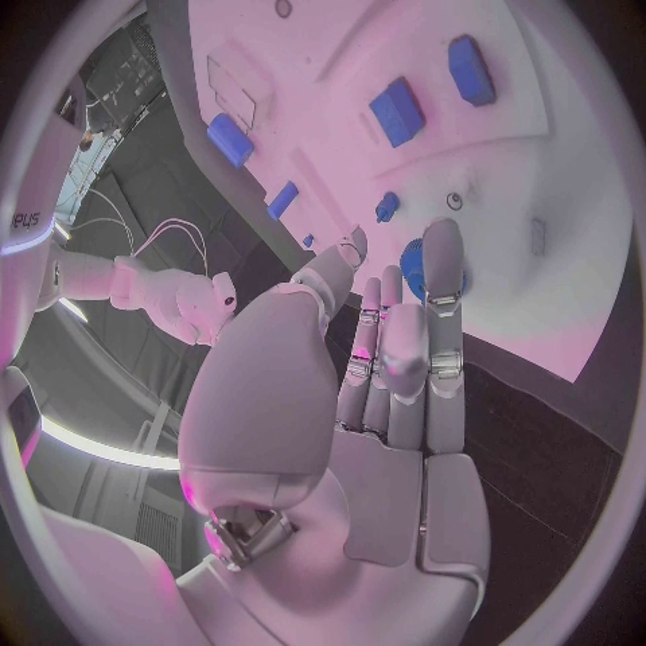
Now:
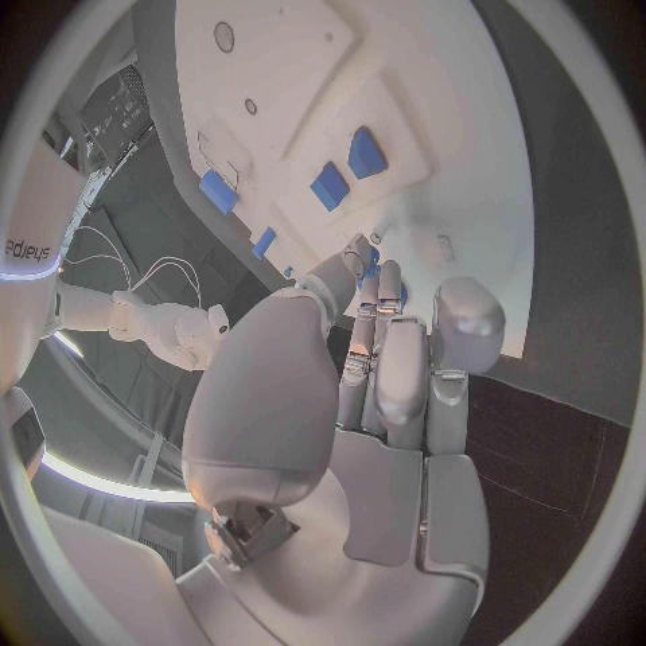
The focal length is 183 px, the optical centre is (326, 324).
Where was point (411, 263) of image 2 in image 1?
[485, 246]
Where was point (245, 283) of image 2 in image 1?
[257, 254]
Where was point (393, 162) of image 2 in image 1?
[504, 96]
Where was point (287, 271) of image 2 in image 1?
[307, 239]
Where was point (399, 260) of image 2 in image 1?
[469, 239]
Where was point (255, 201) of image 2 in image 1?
[273, 149]
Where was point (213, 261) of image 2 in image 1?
[223, 228]
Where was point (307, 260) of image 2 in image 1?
[335, 225]
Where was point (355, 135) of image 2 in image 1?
[453, 44]
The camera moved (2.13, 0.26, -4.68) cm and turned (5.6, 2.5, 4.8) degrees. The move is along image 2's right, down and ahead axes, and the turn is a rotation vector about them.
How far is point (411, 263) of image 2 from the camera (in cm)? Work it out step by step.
Match in image 1: (485, 246)
Lens distortion: too large to triangulate
Depth ≈ 13.9 cm
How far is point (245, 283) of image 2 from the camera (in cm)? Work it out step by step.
Match in image 1: (257, 254)
Lens distortion: too large to triangulate
Depth ≈ 118.7 cm
